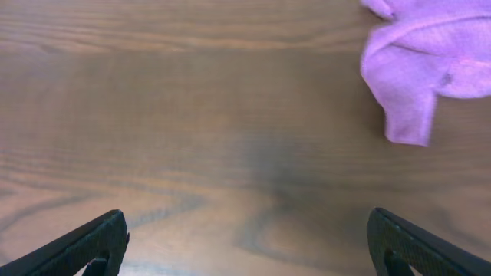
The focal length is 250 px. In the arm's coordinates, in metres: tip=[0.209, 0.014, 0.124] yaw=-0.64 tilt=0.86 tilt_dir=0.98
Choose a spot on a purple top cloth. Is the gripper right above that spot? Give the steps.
Purple top cloth: at (426, 57)
Spot straight below the gripper: (252, 241)
Gap right in the picture ≈ 0.180 m
Gap up in the picture ≈ 0.173 m
Picture right, in the arm's axes = (cos(yaw), sin(yaw)) = (cos(-0.64), sin(-0.64)) = (0.802, -0.597)
Picture up, in the arm's axes = (-sin(yaw), cos(yaw)) = (0.597, 0.802)
Move = gap right × picture right + gap up × picture up = 0.180 × (0.802, -0.597) + 0.173 × (0.597, 0.802) = (0.248, 0.031) m
Goal = tip + move = (0.209, 0.014) + (0.248, 0.031) = (0.457, 0.045) m
Distance to move = √(0.248² + 0.031²) = 0.250 m
Lined up (within 0.02 m)? 0.250 ≥ 0.02, so no
